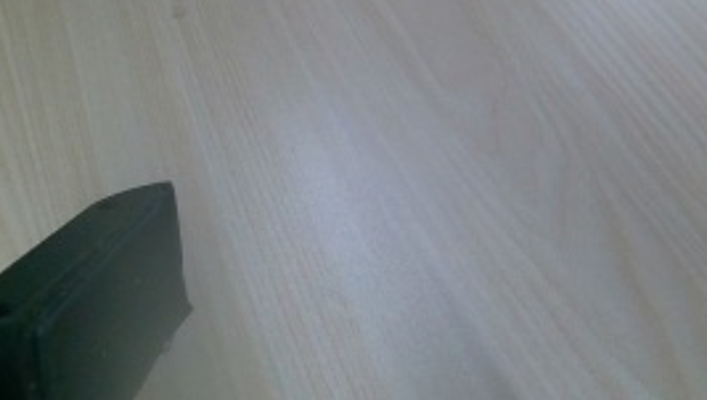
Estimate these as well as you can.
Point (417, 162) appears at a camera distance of 19.7 cm.
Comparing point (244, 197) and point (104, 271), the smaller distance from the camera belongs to point (104, 271).
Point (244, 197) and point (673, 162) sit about 14.9 cm from each other.
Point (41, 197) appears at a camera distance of 19.2 cm.
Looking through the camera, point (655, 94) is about 21.0 cm away.
